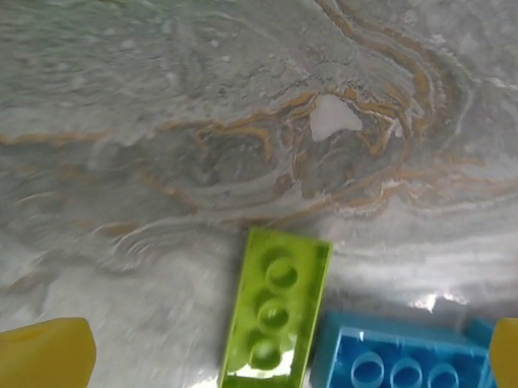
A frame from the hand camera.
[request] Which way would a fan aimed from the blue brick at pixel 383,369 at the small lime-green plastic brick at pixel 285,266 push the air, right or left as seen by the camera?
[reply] Left.
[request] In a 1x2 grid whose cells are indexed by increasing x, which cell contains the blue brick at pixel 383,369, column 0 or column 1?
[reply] Column 1.
